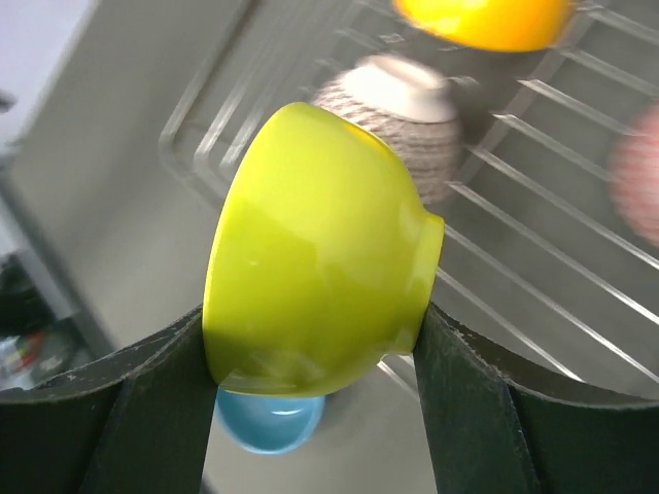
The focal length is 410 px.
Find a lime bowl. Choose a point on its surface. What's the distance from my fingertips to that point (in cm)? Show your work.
Where the fingertips would meet: pixel (319, 305), depth ≈ 14.9 cm
Lime bowl: pixel (313, 257), depth ≈ 10.7 cm
Forward = object depth - fingertip depth = 10.7 - 14.9 = -4.2 cm
Right of the fingertips ≈ -0.1 cm
Down from the fingertips ≈ -1.8 cm
Total distance = √(forward² + right² + down²) = √((-4.2)² + (-0.1)² + (-1.8)²) = 4.6 cm
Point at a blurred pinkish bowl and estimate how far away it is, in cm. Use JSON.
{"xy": [637, 170], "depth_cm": 23.9}
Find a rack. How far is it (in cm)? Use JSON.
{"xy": [535, 207], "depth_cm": 30.5}
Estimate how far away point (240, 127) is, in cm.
43.0
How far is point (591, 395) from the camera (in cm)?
6.4
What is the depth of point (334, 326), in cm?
11.1
